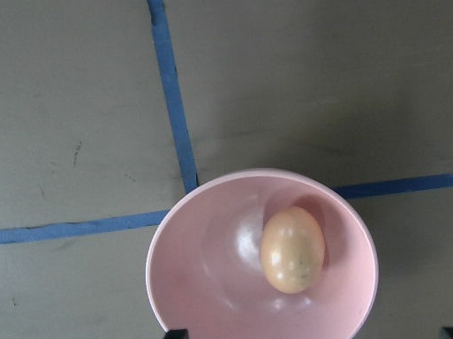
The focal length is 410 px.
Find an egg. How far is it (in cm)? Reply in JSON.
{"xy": [291, 245], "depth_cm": 25.5}
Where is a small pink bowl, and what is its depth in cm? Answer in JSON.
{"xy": [251, 329], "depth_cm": 27.5}
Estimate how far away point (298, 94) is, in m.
0.259
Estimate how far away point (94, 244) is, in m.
0.286
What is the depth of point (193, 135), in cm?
26.5
